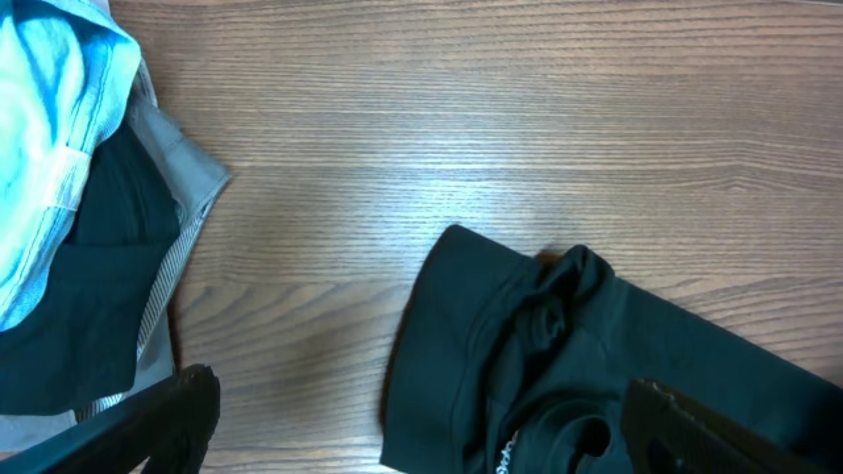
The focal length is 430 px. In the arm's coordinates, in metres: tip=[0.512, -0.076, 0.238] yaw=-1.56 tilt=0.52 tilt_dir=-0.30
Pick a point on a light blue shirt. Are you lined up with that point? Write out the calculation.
Light blue shirt: at (69, 53)
Going straight down, the gripper lands at: (369, 291)
Error right in the picture ~ -0.148 m
Error up in the picture ~ 0.124 m
Picture right, in the arm's axes = (cos(yaw), sin(yaw)) = (cos(-1.56), sin(-1.56)) = (0.011, -1.000)
Picture up, in the arm's axes = (-sin(yaw), cos(yaw)) = (1.000, 0.011)
Move = error right * picture right + error up * picture up = -0.148 * (0.011, -1.000) + 0.124 * (1.000, 0.011) = (0.122, 0.149) m
Target = tip + move = (0.512, -0.076) + (0.122, 0.149) = (0.634, 0.073) m
Length of the move = sqrt(0.122**2 + 0.149**2) = 0.193 m
Lined up (within 0.02 m)? 0.193 >= 0.02, so no
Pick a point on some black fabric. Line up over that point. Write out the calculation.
Black fabric: at (531, 337)
Going straight down, the gripper lands at: (369, 291)
Error right in the picture ~ 0.122 m
Error up in the picture ~ -0.033 m
Picture right, in the arm's axes = (cos(yaw), sin(yaw)) = (cos(-1.56), sin(-1.56)) = (0.011, -1.000)
Picture up, in the arm's axes = (-sin(yaw), cos(yaw)) = (1.000, 0.011)
Move = error right * picture right + error up * picture up = 0.122 * (0.011, -1.000) + (-0.033) * (1.000, 0.011) = (-0.032, -0.122) m
Target = tip + move = (0.512, -0.076) + (-0.032, -0.122) = (0.480, -0.198) m
Length of the move = sqrt((-0.032)**2 + (-0.122)**2) = 0.126 m
Lined up before the move (within 0.02 m)? 0.126 >= 0.02, so no
